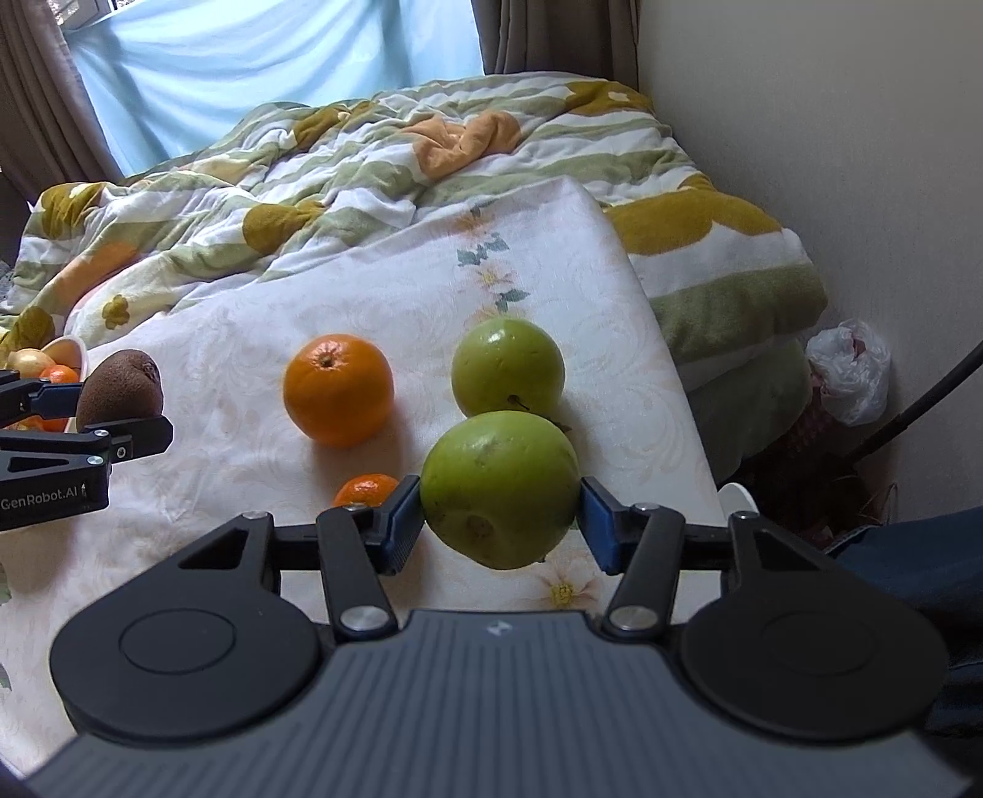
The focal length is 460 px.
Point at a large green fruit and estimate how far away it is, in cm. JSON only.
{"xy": [499, 483], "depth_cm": 11.8}
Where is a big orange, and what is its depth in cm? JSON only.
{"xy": [339, 380], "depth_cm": 20.2}
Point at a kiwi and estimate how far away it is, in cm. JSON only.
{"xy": [121, 389], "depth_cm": 15.2}
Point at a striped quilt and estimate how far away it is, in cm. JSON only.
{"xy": [301, 184], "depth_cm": 77.1}
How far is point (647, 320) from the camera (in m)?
0.24
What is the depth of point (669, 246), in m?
0.43
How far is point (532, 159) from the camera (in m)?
0.72
